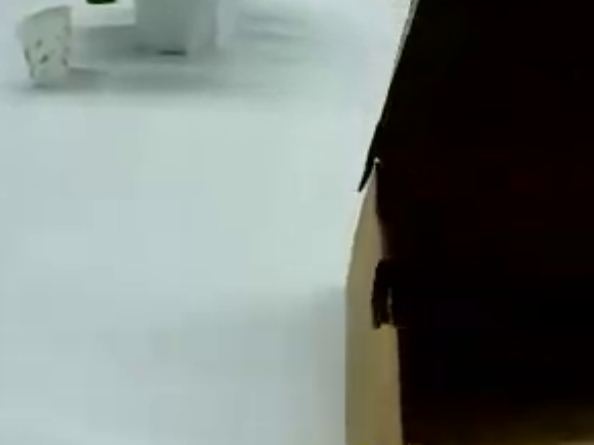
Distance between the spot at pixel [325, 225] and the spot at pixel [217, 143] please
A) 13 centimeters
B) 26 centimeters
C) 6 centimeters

A)

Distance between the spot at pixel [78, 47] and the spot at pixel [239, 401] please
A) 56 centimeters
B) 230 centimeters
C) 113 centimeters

A)

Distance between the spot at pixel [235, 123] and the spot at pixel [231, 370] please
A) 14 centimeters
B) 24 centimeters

B)

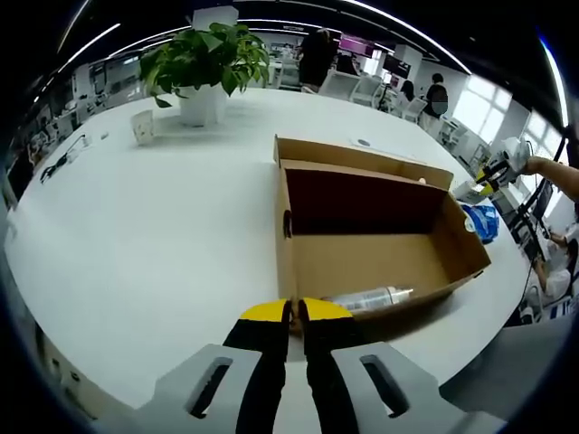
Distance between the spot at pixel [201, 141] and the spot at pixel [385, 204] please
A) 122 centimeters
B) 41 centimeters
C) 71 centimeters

B)

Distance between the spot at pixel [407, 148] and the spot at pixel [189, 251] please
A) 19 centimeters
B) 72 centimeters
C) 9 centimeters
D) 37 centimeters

B)

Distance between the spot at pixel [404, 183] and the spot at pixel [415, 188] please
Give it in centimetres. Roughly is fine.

3 centimeters.

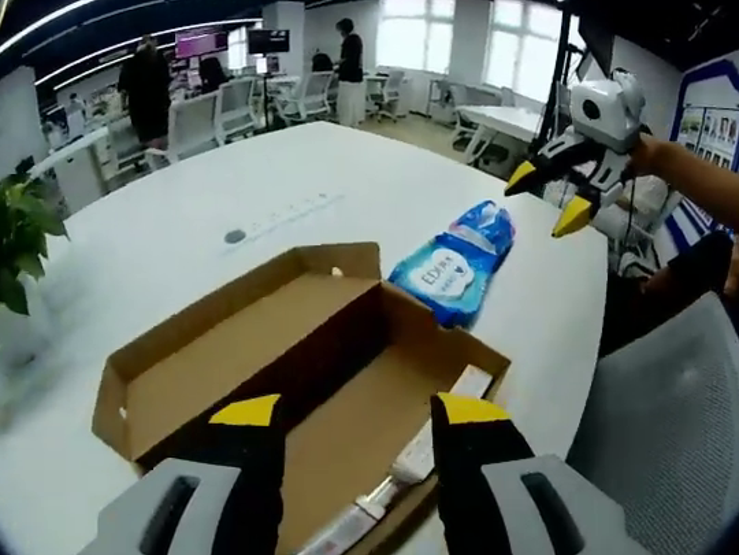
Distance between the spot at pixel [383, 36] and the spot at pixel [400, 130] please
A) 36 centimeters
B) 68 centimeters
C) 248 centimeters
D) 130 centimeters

C)

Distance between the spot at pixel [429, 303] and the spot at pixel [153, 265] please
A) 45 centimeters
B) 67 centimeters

A)

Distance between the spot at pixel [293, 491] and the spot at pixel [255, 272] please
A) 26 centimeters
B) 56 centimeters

A)

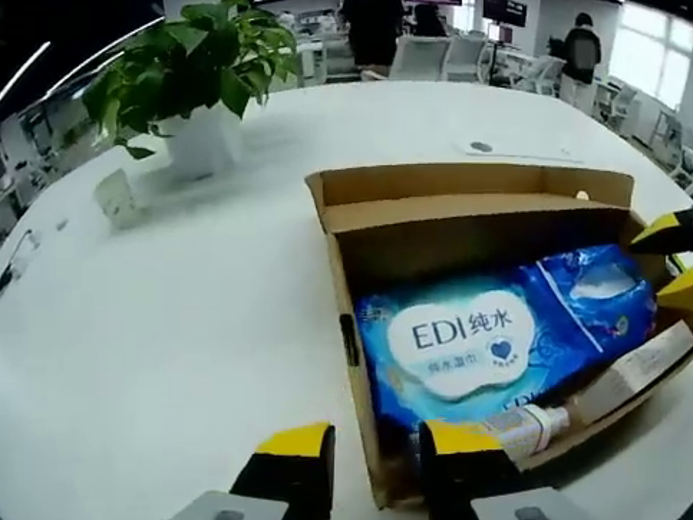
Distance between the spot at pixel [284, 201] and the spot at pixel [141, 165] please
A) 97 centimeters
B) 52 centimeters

B)

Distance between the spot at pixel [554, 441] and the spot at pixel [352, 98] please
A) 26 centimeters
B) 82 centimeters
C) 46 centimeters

B)

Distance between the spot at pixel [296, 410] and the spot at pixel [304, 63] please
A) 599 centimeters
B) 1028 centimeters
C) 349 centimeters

C)

